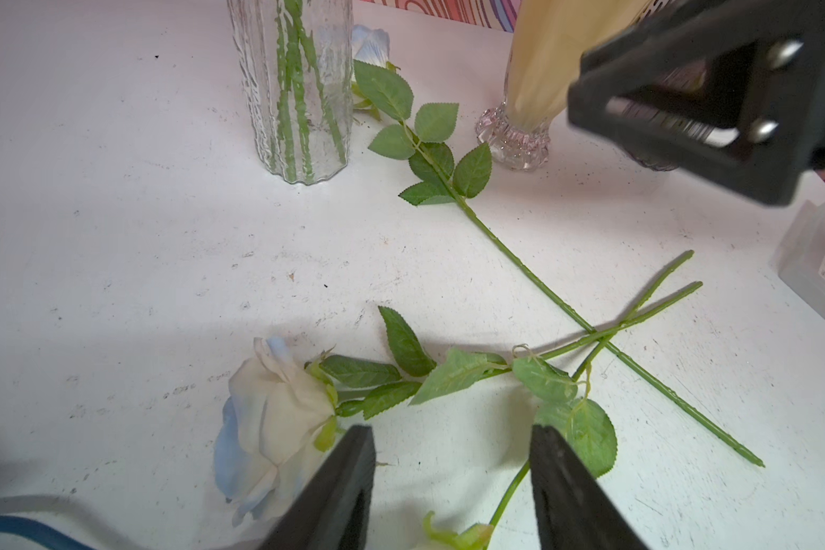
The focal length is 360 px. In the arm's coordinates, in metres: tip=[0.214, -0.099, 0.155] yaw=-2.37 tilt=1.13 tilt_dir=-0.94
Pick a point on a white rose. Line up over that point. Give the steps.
White rose: at (274, 415)
Going straight down, the gripper lands at: (383, 490)
Error right in the image ~ -0.059 m
Error up in the image ~ 0.023 m
Image right, in the arm's axes = (cos(yaw), sin(yaw)) = (cos(-2.37), sin(-2.37)) = (-0.717, -0.697)
Image up, in the arm's axes = (-sin(yaw), cos(yaw)) = (0.697, -0.717)
Move = error right * image right + error up * image up = -0.059 * (-0.717, -0.697) + 0.023 * (0.697, -0.717) = (0.058, 0.025) m
Target = tip + move = (0.214, -0.099) + (0.058, 0.025) = (0.272, -0.074) m
Distance to move = sqrt(0.058**2 + 0.025**2) = 0.063 m
Lined up already (within 0.02 m)? 0.063 >= 0.02, so no
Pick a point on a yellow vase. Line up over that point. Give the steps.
Yellow vase: at (573, 15)
Going straight down, the gripper lands at: (383, 490)
Error right in the image ~ 0.096 m
Error up in the image ~ 0.275 m
Image right, in the arm's axes = (cos(yaw), sin(yaw)) = (cos(-2.37), sin(-2.37)) = (-0.717, -0.697)
Image up, in the arm's axes = (-sin(yaw), cos(yaw)) = (0.697, -0.717)
Move = error right * image right + error up * image up = 0.096 * (-0.717, -0.697) + 0.275 * (0.697, -0.717) = (0.123, -0.264) m
Target = tip + move = (0.214, -0.099) + (0.123, -0.264) = (0.337, -0.363) m
Distance to move = sqrt(0.123**2 + (-0.264)**2) = 0.291 m
Lined up already (within 0.02 m)? 0.291 >= 0.02, so no
